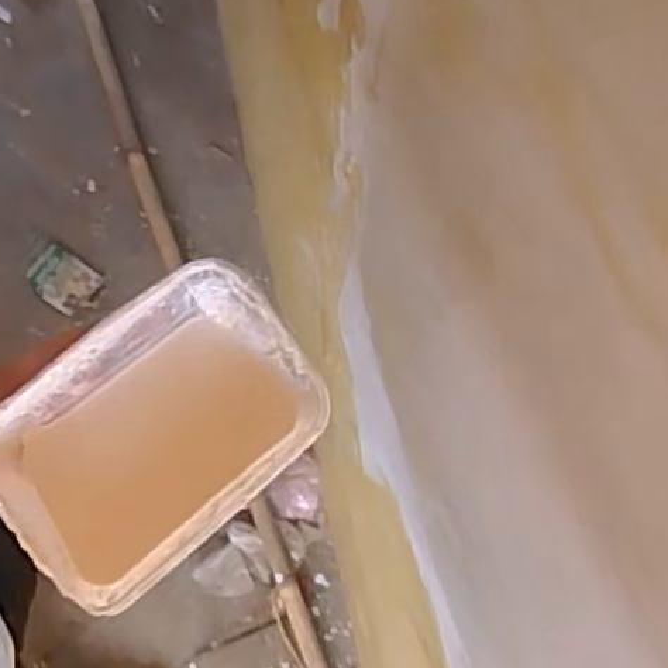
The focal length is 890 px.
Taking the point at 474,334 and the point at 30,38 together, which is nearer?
the point at 474,334

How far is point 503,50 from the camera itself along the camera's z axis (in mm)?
476

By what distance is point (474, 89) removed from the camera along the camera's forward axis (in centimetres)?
52.1

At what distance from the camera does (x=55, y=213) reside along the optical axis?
1.542 metres

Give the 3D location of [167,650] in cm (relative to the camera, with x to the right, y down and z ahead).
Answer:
(-25.2, 47.7, 133.4)

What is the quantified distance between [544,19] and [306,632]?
1121mm

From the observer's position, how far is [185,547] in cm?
44.4

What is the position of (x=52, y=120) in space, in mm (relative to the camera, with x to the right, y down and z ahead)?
(-512, -389, 1588)

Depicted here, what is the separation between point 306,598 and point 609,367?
106.5 cm

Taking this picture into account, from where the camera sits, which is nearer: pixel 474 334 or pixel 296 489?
pixel 474 334

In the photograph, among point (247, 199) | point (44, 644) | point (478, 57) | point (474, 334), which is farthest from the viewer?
point (247, 199)

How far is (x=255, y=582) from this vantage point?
1366 millimetres

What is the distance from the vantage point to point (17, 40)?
63.36 inches

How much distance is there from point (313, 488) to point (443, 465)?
72.3 centimetres

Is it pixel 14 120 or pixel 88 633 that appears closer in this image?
pixel 88 633

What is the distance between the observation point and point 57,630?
4.330 feet

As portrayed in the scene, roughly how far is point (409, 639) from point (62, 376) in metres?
1.032

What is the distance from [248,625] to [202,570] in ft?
0.357

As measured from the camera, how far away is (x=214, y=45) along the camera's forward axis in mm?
1659

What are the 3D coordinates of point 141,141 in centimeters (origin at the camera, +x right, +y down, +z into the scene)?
(-34.5, -34.5, 157.5)

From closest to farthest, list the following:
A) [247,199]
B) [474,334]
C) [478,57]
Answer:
[478,57]
[474,334]
[247,199]

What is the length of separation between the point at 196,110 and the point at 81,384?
46.94 inches

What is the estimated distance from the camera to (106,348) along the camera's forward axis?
0.468 m
